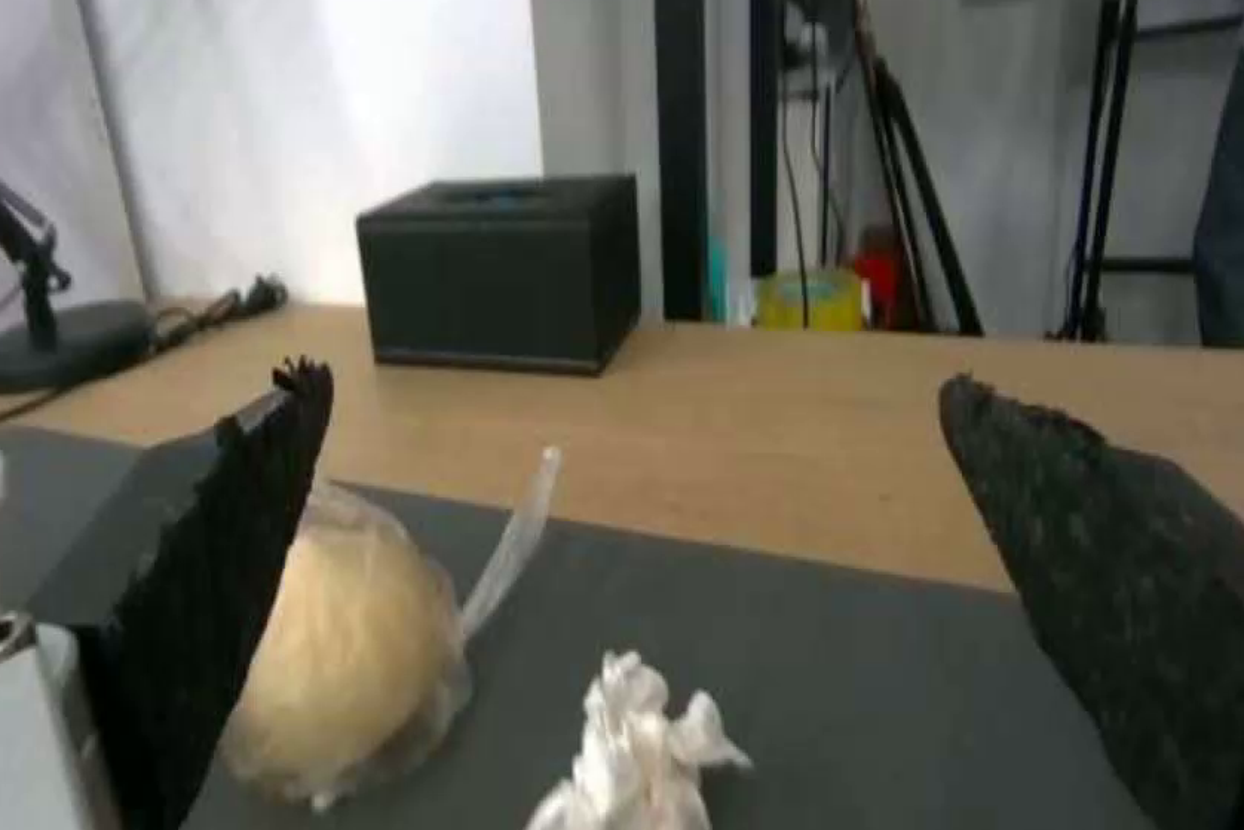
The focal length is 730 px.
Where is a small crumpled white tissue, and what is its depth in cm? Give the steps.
Position in the image: (634, 768)
Edge pixels: (578, 753), (711, 816)
Size in pixels = sqrt((711 - 578)^2 + (816 - 753)^2) = 147 px
Real size: about 4.2 cm
Distance from the camera = focal length * real size / size in pixels = 730 * 4.2 / 147 = 20.9 cm
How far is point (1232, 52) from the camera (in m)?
2.057
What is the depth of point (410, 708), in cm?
25.7
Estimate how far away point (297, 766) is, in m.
0.239
